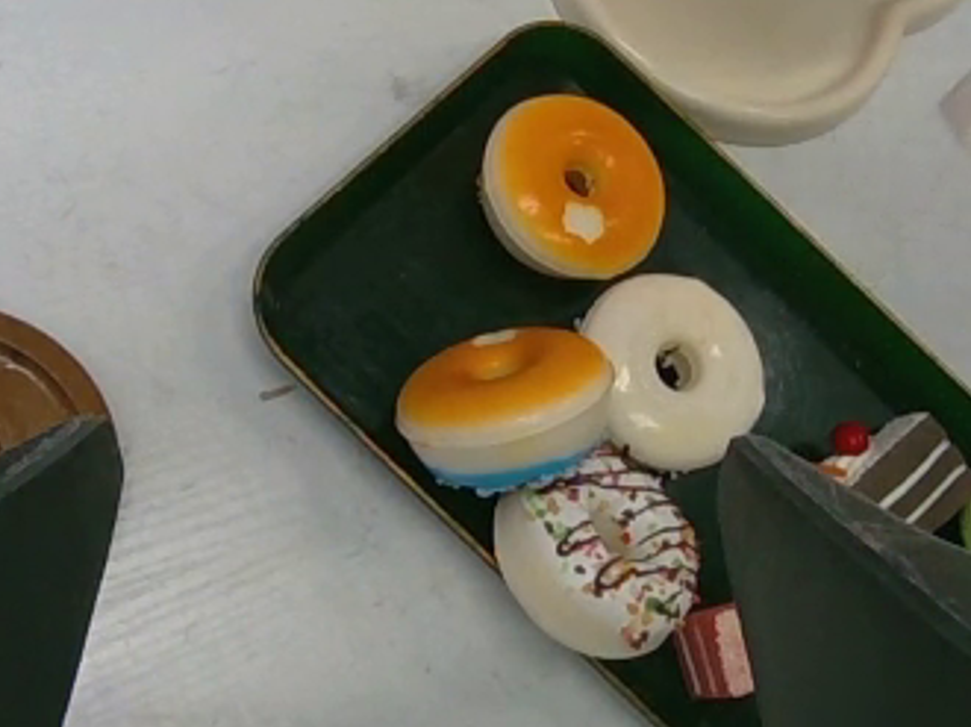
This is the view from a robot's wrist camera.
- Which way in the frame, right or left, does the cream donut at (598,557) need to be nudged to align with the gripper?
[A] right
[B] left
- [B]
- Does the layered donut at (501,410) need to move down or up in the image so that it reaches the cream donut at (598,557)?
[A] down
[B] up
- [A]
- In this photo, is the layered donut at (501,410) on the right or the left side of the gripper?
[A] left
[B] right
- [B]
